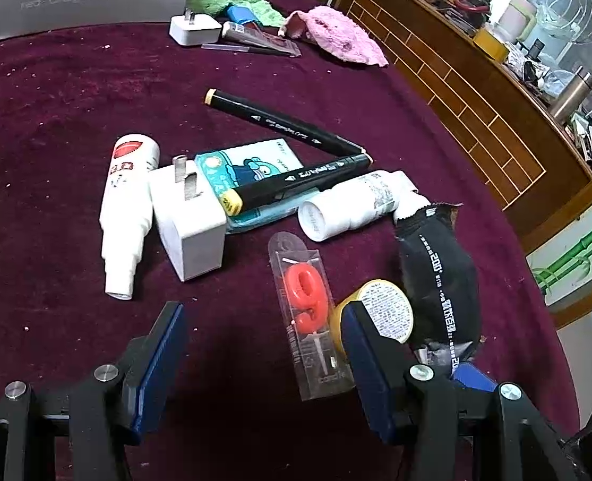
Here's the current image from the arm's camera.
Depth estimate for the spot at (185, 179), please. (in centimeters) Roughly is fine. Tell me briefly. Looks like 14 centimetres.
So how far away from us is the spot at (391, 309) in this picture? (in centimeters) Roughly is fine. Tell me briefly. Around 17 centimetres.
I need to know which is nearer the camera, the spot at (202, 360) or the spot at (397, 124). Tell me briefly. The spot at (202, 360) is the nearer one.
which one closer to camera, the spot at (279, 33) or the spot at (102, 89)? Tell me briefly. I'd say the spot at (102, 89).
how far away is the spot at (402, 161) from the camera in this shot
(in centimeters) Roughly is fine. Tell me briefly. 31 centimetres.
